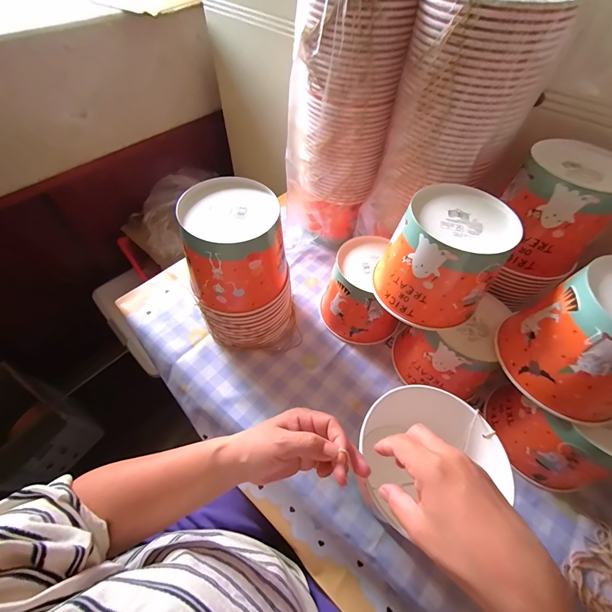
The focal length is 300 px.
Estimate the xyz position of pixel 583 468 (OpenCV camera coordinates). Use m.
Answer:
(0.358, 0.209, 0.385)

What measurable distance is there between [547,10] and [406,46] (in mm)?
161

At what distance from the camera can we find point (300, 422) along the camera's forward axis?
30.9 centimetres

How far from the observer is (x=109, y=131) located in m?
1.10

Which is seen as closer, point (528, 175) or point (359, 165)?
point (528, 175)

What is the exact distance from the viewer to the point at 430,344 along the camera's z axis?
44.4cm

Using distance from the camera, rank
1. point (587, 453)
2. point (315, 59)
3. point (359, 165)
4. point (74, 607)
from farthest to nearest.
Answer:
1. point (359, 165)
2. point (315, 59)
3. point (587, 453)
4. point (74, 607)

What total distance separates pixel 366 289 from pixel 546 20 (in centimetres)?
34.2

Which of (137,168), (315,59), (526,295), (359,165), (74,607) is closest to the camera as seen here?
(74,607)

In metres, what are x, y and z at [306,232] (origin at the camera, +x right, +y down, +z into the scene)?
(0.001, -0.171, 0.696)

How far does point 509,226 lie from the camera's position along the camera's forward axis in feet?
1.20

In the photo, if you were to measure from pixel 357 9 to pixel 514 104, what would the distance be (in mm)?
221

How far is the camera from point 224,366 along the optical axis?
521 millimetres

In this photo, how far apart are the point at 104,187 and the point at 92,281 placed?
0.33 meters

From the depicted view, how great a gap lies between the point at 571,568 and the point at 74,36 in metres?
1.35

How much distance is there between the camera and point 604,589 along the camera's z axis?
1.233 feet

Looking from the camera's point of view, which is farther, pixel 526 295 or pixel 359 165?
pixel 359 165

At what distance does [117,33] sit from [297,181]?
695 millimetres

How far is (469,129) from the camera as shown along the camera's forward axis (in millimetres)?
373

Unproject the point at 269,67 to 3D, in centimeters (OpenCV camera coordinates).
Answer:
(-12.7, -82.1, 103.0)

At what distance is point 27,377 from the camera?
1.01m

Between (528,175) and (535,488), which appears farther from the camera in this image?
(535,488)

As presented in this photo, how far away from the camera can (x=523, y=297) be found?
0.47 meters
